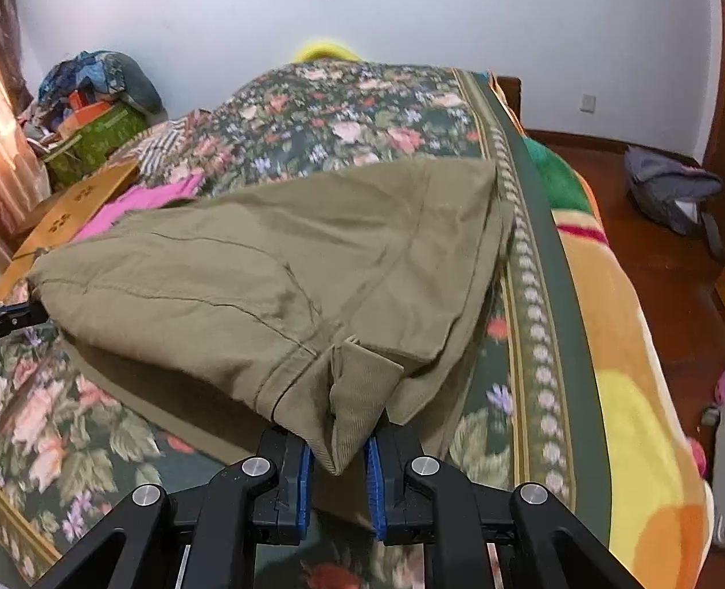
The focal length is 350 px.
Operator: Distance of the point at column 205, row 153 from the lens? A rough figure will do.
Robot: 586 mm
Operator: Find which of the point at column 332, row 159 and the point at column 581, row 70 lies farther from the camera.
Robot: The point at column 581, row 70
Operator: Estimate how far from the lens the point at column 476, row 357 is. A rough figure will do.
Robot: 216 mm
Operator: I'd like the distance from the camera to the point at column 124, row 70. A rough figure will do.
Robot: 1169 mm
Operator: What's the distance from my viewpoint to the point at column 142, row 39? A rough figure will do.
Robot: 1157 mm
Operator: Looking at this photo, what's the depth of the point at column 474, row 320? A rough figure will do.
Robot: 203 mm
